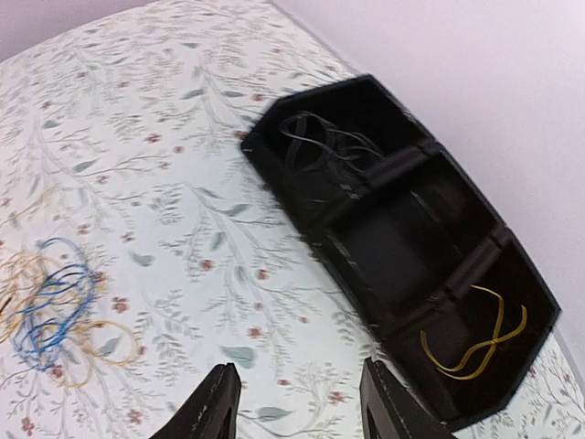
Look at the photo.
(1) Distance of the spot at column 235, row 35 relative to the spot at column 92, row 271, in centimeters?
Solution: They're about 43.3 centimeters apart.
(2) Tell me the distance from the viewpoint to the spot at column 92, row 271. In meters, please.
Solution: The depth is 0.260 meters.
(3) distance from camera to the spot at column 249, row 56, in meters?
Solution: The camera is 0.444 meters from the spot at column 249, row 56.
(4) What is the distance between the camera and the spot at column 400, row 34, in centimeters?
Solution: Its depth is about 39.0 centimeters.
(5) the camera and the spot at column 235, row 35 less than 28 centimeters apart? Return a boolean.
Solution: false
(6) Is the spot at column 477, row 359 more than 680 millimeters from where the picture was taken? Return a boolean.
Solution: false
